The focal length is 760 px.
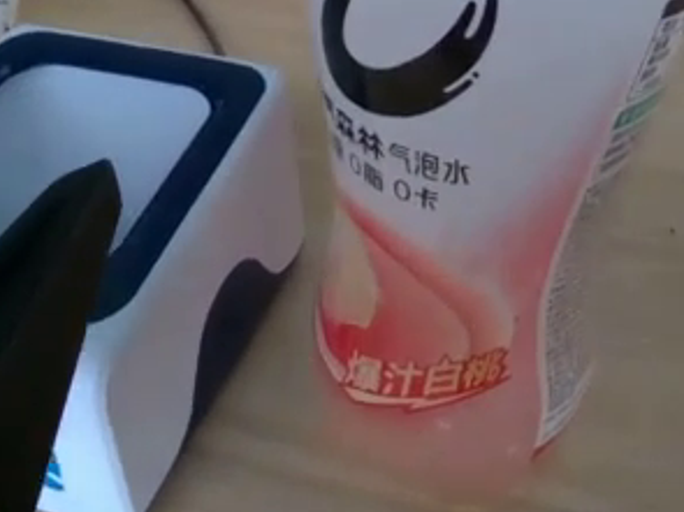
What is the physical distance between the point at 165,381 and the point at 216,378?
0.095ft

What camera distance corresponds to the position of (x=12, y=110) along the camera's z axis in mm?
212

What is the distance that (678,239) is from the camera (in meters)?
0.259

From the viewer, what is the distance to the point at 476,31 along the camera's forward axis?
97 millimetres

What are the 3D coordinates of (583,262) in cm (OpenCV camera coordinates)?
(4.5, 0.1, 14.2)

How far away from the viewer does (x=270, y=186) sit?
0.215 metres

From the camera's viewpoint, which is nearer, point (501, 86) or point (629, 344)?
point (501, 86)

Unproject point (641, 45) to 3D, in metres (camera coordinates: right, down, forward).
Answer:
(0.041, -0.029, 0.101)

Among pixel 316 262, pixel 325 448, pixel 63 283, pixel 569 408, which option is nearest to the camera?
pixel 63 283

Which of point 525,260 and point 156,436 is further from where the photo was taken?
point 156,436

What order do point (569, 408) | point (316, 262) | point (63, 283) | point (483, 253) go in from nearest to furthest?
1. point (63, 283)
2. point (483, 253)
3. point (569, 408)
4. point (316, 262)

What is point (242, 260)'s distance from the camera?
206 mm

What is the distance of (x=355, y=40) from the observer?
109 mm

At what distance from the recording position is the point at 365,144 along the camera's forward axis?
12.4 centimetres

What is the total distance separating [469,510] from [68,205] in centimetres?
13.0

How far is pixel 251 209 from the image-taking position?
0.676 feet

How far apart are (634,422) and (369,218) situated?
0.381ft

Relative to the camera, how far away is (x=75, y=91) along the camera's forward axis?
21.5 cm

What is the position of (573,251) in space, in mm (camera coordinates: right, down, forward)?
(41, -1, 135)

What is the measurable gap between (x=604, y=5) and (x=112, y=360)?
4.50 inches

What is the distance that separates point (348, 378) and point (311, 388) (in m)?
0.052

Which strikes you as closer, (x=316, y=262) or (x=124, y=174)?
(x=124, y=174)

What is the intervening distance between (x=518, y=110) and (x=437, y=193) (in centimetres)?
2.2
